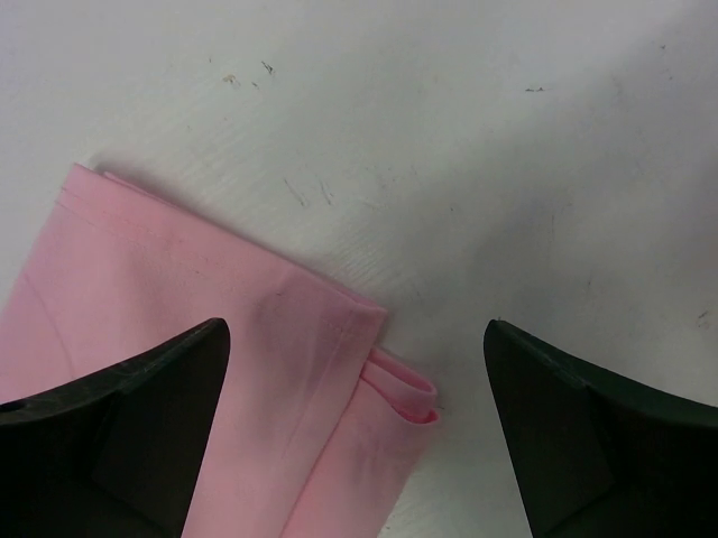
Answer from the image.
For this image, determine the depth of the point at (219, 481). A rough figure will do. Write numbers in words.
=> Eighteen centimetres
What's the depth to the point at (190, 476)? A rough figure will do. Write numbers in words.
=> Twelve centimetres
Depth estimate for the point at (687, 59), please. A rough figure will do. Write numbers in words.
=> Sixteen centimetres
How far does the point at (102, 395) lie from the point of view of this shot? A rough figure will do. Write numbers in words.
=> Eight centimetres
Is it more than 33 centimetres from the camera to the point at (441, 116)? Yes or no?
=> No
Estimate depth: the point at (581, 438). A rough figure will do. Write numbers in words.
=> Eight centimetres
